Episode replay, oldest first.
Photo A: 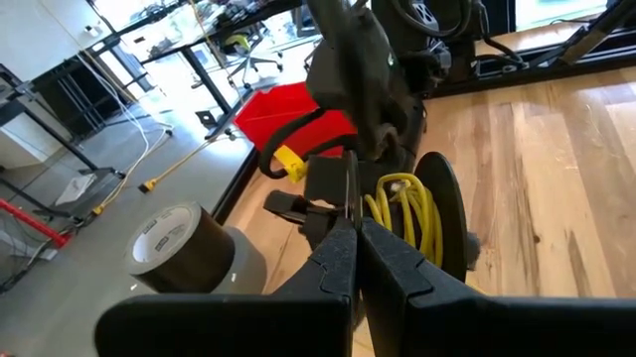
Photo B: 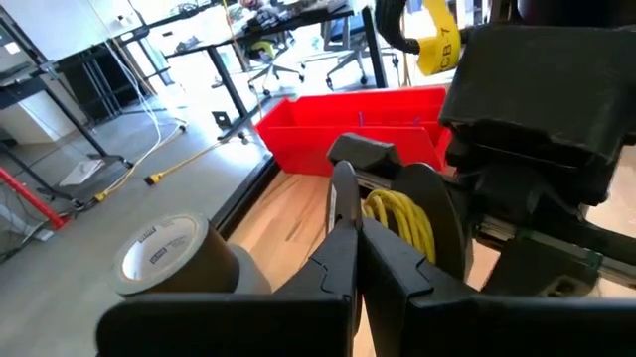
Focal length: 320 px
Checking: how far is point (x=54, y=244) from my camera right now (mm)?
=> 2327
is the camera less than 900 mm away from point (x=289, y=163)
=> yes
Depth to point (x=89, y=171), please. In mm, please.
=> 2931
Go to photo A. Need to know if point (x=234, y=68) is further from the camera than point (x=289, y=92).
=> yes
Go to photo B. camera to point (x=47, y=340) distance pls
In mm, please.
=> 1567
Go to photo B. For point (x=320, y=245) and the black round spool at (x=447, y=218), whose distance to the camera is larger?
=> black round spool at (x=447, y=218)
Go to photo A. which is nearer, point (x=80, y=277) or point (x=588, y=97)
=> point (x=588, y=97)
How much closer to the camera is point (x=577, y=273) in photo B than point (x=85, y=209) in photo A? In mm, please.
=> 2597
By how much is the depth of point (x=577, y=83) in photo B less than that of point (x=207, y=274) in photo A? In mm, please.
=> 263
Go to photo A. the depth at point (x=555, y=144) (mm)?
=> 405
